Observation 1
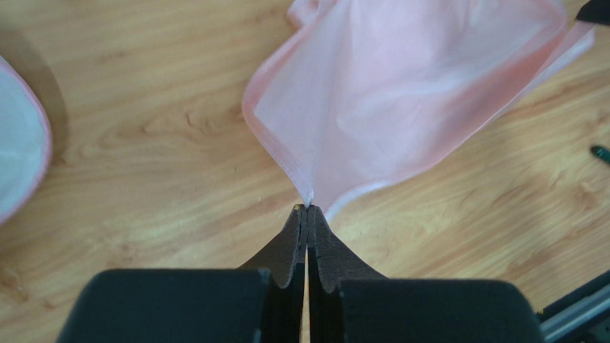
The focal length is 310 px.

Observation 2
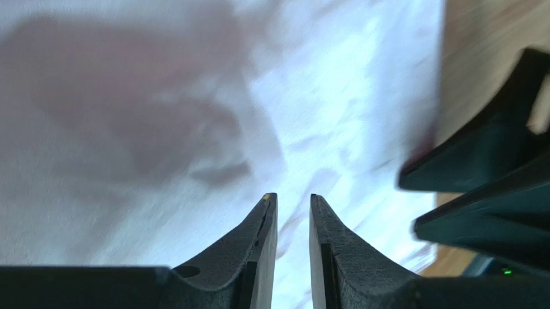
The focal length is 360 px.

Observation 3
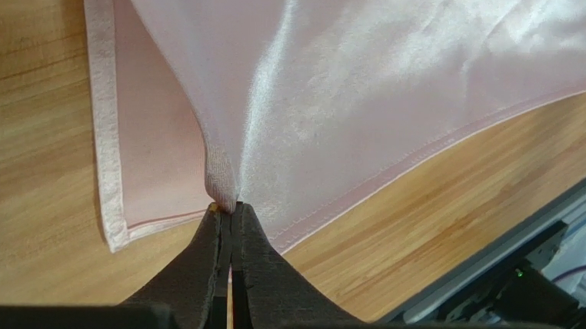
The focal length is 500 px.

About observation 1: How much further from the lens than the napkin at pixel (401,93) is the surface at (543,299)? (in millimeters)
It's 68 millimeters farther away.

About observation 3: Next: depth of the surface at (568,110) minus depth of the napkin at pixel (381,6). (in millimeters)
Depth difference is 209 millimeters.

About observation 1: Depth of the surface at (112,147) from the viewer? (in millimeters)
Maybe 276 millimeters.

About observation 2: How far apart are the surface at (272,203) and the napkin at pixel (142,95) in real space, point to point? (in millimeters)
~62 millimeters

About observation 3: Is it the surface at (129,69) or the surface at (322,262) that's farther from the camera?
The surface at (322,262), I'd say.

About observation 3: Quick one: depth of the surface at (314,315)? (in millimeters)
Roughly 34 millimeters from the viewpoint.

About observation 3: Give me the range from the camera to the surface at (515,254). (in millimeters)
543 millimeters.

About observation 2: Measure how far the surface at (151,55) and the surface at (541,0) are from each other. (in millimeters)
Best guess: 391 millimeters.

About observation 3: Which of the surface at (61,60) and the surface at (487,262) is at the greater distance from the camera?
The surface at (487,262) is further.

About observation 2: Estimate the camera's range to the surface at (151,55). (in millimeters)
Close to 135 millimeters.

